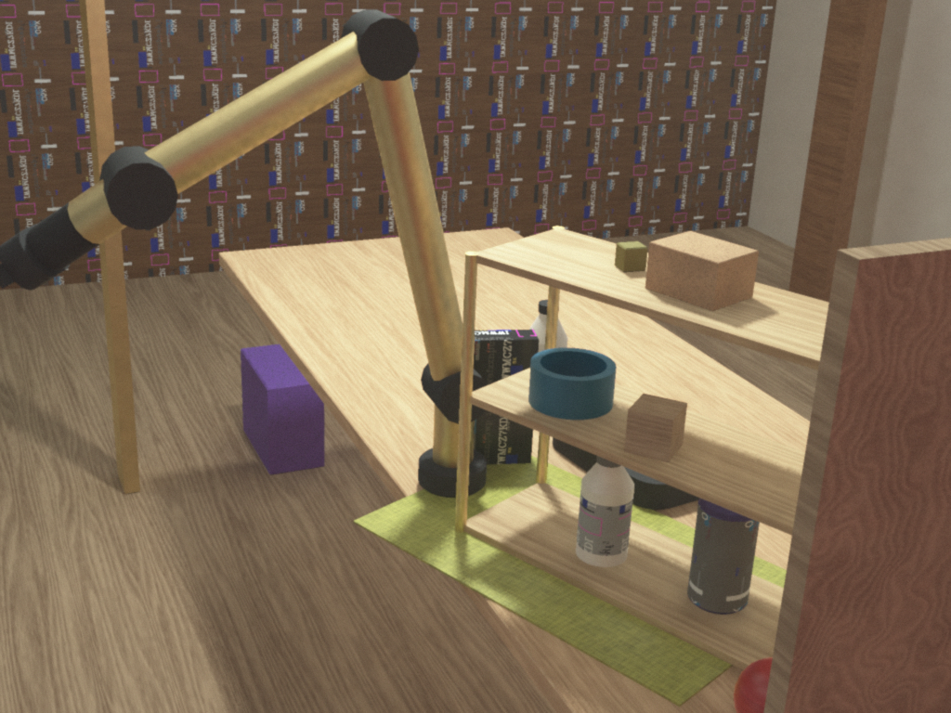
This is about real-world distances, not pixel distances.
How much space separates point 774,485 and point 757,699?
22.2 centimetres

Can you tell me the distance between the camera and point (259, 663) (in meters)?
2.304

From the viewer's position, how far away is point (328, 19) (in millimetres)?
4243

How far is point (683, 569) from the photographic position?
4.580 ft

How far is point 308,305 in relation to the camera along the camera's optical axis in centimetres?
219.1

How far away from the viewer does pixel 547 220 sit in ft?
15.998

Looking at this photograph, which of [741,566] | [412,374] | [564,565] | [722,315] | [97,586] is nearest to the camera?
[722,315]

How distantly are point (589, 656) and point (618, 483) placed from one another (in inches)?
8.05

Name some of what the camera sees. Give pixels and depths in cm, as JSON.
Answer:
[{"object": "can", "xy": [722, 559], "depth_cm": 128.5}, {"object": "bottle", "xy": [605, 514], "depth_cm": 136.8}]

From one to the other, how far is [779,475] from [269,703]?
1.273m

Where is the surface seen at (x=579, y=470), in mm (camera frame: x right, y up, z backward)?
(140, -153, -1640)

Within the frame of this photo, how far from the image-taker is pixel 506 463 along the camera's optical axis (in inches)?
64.61

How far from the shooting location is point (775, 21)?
4.933 m

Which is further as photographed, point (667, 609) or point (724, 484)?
point (667, 609)

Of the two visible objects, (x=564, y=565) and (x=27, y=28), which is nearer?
(x=564, y=565)

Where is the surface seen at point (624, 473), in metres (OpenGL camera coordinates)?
(0.168, -0.132, -1.373)

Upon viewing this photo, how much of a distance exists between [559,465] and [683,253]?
516 millimetres

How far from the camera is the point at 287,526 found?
9.099 ft
